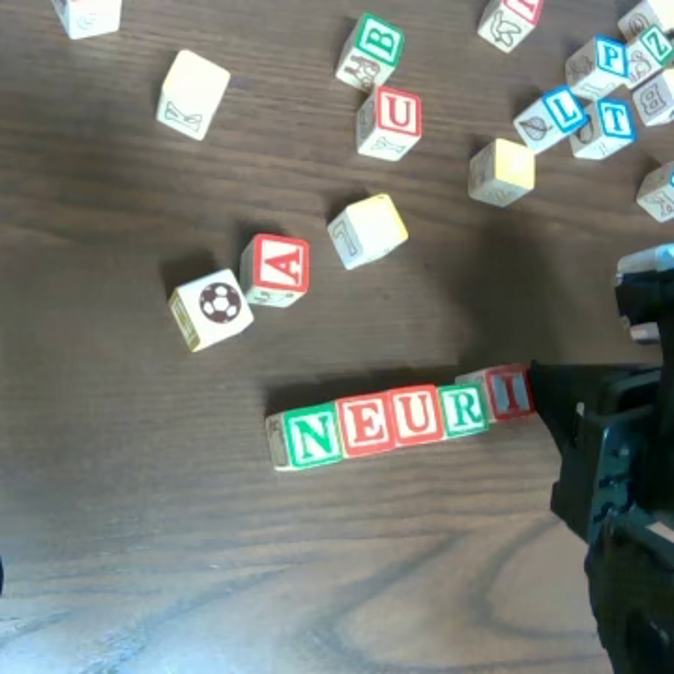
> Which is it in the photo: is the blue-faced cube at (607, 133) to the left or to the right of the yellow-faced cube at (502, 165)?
Right.
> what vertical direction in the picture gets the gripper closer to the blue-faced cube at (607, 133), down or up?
Up.
